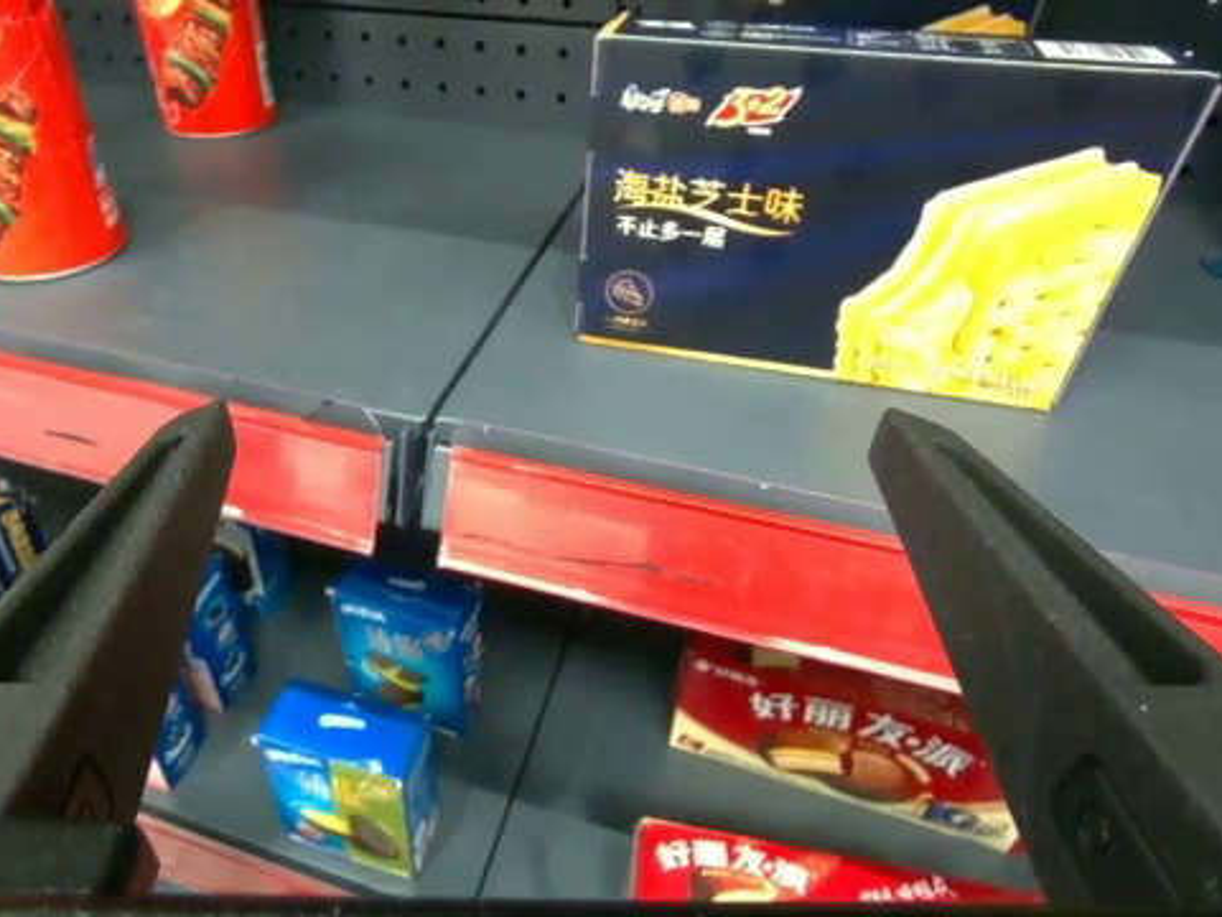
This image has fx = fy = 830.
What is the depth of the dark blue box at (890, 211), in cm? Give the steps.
Real size: about 16.7 cm
Opposite edges: (585, 187), (1144, 232)
Size in the image = sqrt((1144 - 585)^2 + (232 - 187)^2) = 561 px
Distance from the camera = focal length * real size / size in the image = 830 * 16.7 / 561 = 24.7 cm
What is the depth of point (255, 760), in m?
0.63
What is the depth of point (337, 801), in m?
0.53
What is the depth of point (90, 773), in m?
0.08
